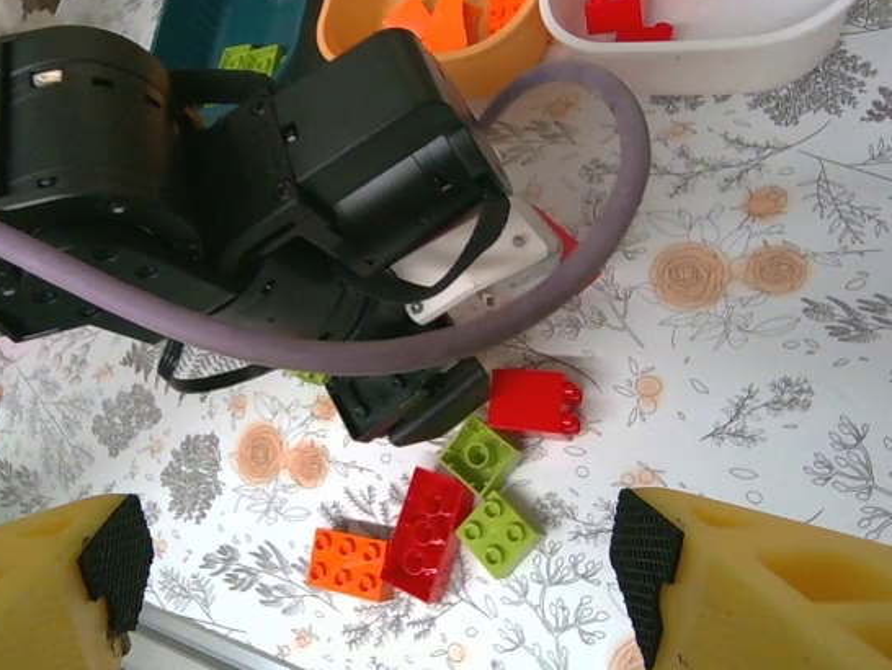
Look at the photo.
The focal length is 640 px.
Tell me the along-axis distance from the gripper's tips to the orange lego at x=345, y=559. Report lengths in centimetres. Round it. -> 19 cm
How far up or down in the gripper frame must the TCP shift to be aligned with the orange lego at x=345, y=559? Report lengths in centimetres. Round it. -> down: 23 cm
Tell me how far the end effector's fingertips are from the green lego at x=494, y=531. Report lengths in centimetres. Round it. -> 26 cm
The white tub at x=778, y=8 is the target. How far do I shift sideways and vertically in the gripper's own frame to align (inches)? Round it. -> right: 9 in, up: 2 in
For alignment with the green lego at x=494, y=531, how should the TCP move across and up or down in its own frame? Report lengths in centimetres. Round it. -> right: 6 cm, down: 19 cm
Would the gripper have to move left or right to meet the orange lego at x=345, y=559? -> left
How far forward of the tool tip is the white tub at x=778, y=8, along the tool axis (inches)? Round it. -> 13 in
